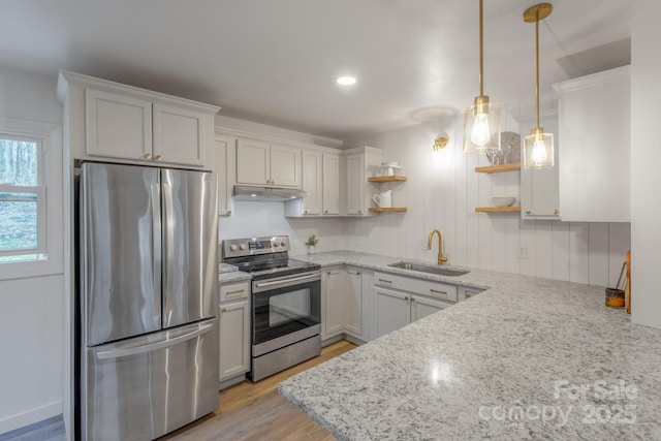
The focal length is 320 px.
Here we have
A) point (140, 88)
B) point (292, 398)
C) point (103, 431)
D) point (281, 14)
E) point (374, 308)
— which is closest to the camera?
point (292, 398)

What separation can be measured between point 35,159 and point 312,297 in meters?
2.42

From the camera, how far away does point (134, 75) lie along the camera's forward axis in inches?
88.5

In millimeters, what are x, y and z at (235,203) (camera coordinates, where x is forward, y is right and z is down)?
(3277, -959, -168)

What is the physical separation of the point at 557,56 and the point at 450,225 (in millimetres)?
1673

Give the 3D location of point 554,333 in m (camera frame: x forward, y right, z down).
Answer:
(1.42, 0.98, 0.49)

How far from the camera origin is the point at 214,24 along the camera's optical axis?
1.67 m

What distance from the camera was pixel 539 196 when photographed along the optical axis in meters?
2.47

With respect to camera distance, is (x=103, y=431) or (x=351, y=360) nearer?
(x=351, y=360)

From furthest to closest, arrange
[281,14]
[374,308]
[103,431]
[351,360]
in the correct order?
[374,308], [103,431], [281,14], [351,360]

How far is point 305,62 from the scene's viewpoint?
2098 mm

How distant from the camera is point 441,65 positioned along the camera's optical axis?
2129mm

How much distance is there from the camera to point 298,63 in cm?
211

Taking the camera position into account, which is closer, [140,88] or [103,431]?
[103,431]

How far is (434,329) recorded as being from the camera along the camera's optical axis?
1.45m

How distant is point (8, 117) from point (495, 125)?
295 cm

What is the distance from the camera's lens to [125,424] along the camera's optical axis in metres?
1.95

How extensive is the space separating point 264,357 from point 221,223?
1311 mm

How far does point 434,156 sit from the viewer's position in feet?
11.1

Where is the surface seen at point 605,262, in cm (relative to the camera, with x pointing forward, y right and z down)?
(238, 202, 31)

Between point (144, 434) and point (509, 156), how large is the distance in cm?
343

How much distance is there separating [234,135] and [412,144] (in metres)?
1.90

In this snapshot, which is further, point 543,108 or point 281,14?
point 543,108
